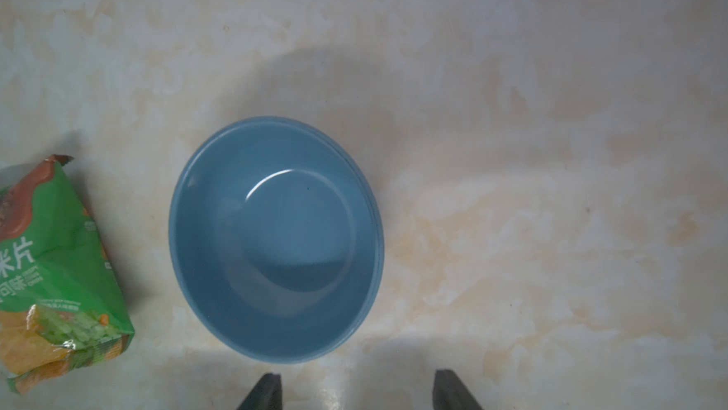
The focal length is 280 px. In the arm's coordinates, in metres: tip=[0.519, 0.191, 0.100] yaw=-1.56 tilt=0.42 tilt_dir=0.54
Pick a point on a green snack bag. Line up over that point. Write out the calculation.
Green snack bag: at (36, 268)
Where the gripper would land: (383, 286)
Error right in the image ≈ -0.218 m
Error up in the image ≈ 0.008 m
Image right, in the arm's axes = (cos(yaw), sin(yaw)) = (cos(-1.56), sin(-1.56)) = (0.011, -1.000)
Image up, in the arm's axes = (-sin(yaw), cos(yaw)) = (1.000, 0.011)
Move = error right · image right + error up · image up = -0.218 · (0.011, -1.000) + 0.008 · (1.000, 0.011) = (0.006, 0.218) m
New position = tip + move = (0.519, 0.191) + (0.006, 0.218) = (0.525, 0.409) m
Distance to move = √(0.006² + 0.218²) = 0.218 m
Lined up before the move (within 0.02 m)? 0.218 ≥ 0.02, so no
